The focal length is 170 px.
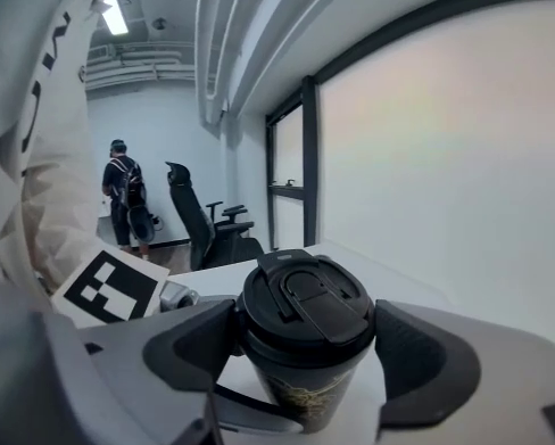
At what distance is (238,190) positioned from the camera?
2701 millimetres

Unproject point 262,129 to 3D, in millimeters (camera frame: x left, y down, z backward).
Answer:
(226, -1226, -2109)

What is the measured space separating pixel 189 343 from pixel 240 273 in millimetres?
448

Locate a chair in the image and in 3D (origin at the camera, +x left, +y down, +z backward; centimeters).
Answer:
[204,229], at (64.8, 6.1, -148.5)

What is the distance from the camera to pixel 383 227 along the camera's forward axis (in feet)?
2.572

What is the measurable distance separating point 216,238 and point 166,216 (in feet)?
5.759

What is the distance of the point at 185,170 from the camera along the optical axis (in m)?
1.339

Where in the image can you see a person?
(122, 209)

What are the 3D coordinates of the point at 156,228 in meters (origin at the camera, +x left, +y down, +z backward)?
(1.672, 0.083, -2.167)

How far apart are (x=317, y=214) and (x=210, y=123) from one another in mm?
2561

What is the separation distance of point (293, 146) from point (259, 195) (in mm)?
867

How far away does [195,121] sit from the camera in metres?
2.586

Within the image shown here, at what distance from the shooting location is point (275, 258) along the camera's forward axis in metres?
0.116

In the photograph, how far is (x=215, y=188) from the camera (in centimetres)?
290.7

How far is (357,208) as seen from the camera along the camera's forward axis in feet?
3.117

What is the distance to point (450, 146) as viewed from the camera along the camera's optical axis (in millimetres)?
414

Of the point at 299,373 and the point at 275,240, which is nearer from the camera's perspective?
the point at 299,373

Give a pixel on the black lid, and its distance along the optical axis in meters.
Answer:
(306, 303), 0.095 meters

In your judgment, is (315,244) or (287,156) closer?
(315,244)

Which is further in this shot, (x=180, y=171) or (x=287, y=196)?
(x=287, y=196)
